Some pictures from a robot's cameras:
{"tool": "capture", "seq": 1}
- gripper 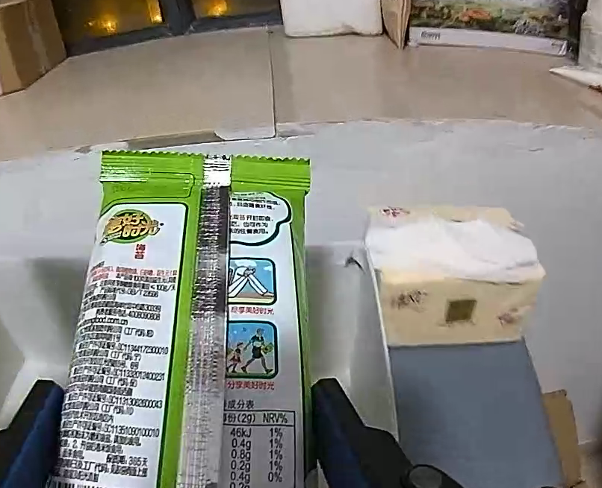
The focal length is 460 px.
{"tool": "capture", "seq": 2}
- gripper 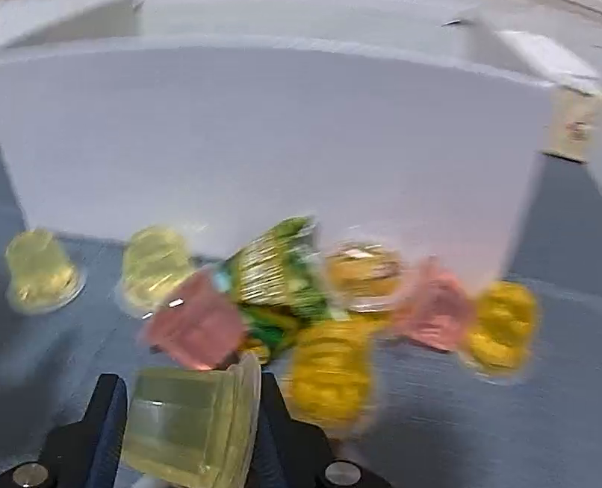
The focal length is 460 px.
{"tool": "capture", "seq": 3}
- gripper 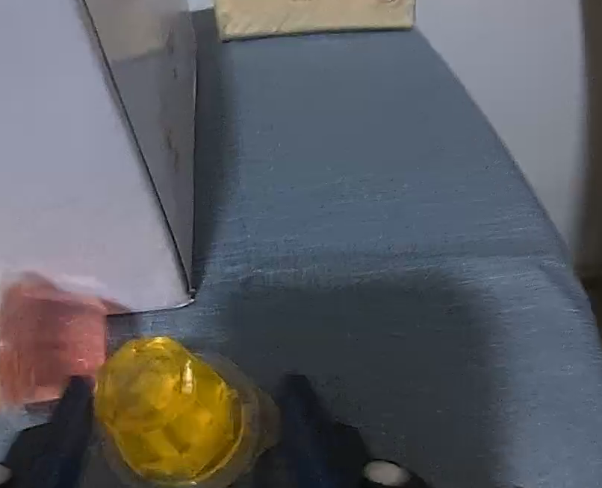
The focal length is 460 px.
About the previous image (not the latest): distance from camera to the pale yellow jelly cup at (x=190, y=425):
104mm
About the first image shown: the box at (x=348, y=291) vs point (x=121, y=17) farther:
point (x=121, y=17)
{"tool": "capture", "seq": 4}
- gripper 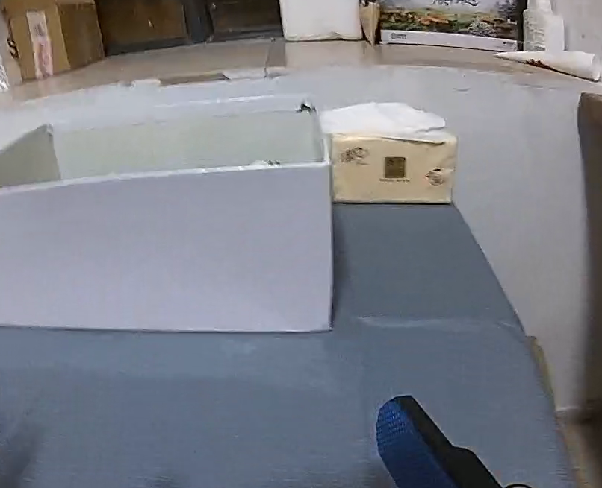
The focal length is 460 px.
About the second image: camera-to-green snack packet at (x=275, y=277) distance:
194mm
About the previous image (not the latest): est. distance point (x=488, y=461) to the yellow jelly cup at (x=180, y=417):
88mm
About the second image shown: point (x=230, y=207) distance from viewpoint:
220mm
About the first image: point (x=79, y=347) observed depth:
103mm
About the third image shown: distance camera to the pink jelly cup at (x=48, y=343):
114mm
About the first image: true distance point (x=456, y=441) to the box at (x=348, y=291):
131mm
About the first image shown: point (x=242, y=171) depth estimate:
158mm
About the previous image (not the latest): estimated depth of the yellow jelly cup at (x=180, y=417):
100mm
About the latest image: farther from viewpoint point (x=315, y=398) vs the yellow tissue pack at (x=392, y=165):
the yellow tissue pack at (x=392, y=165)
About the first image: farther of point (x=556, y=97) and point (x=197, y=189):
point (x=556, y=97)
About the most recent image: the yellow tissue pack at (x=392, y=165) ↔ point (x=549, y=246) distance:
389mm
